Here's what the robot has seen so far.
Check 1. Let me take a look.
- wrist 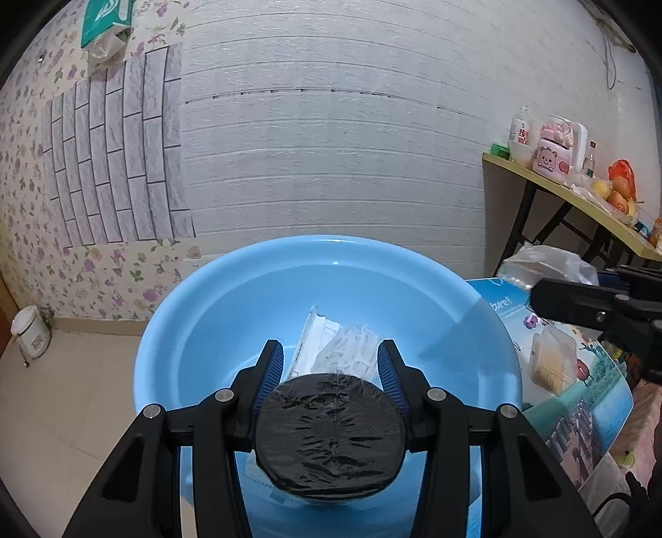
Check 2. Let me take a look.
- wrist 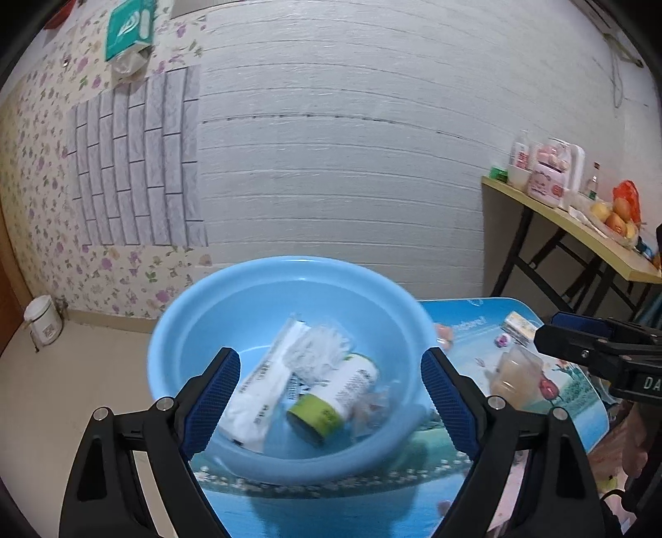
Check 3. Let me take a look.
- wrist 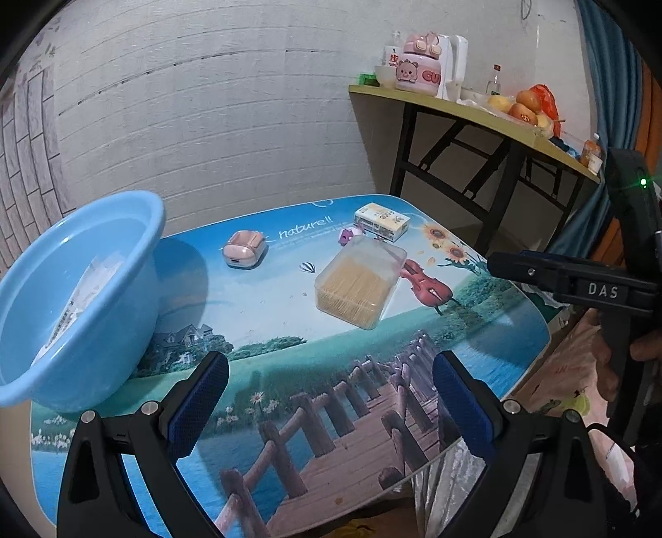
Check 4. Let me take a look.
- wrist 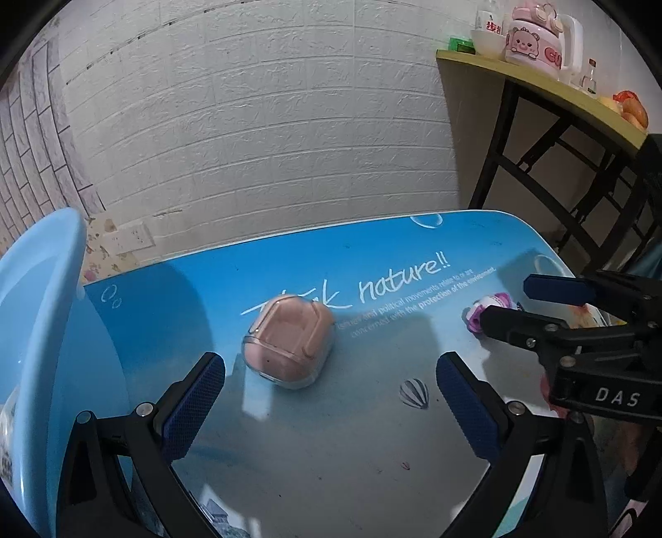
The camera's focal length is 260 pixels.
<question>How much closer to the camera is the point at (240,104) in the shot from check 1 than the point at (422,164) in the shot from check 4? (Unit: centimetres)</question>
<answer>13.1</answer>
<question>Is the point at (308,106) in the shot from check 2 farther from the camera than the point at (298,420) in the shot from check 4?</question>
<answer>Yes</answer>
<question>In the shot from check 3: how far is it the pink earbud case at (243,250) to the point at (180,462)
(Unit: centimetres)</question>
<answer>20.2</answer>
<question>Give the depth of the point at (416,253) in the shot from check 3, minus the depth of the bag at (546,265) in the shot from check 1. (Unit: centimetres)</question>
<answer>20.9</answer>
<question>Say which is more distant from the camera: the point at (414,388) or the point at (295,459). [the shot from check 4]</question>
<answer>point at (414,388)</answer>
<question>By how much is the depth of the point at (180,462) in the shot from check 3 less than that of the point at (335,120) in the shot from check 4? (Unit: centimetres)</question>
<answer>38.5</answer>
